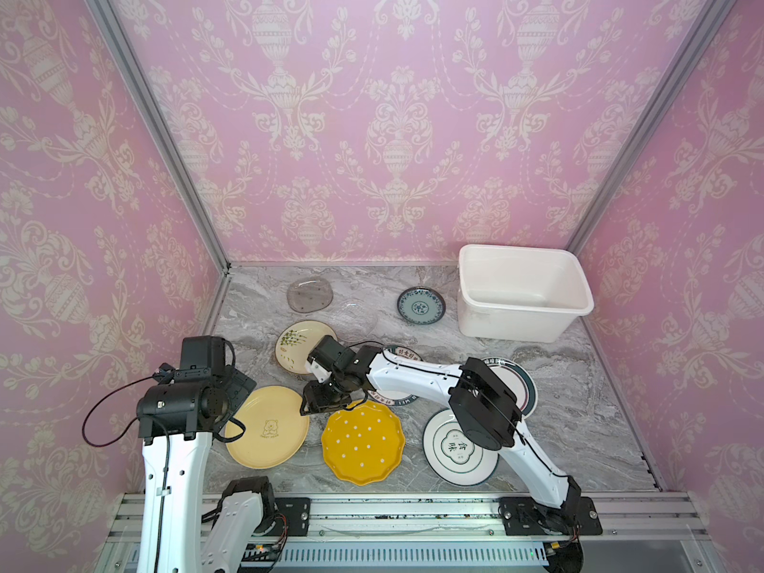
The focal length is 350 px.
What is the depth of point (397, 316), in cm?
109.4
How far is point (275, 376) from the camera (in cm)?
97.0
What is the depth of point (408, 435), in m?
0.866
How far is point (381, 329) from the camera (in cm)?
106.8
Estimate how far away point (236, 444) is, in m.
0.842
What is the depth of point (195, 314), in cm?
110.8
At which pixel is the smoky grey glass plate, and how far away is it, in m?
(306, 295), 1.151 m
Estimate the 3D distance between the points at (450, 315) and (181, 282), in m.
0.802
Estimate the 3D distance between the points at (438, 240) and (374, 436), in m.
0.669
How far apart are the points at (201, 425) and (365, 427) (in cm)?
50.0
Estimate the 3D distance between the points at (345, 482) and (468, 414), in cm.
42.1
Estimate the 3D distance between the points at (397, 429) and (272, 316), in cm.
51.5
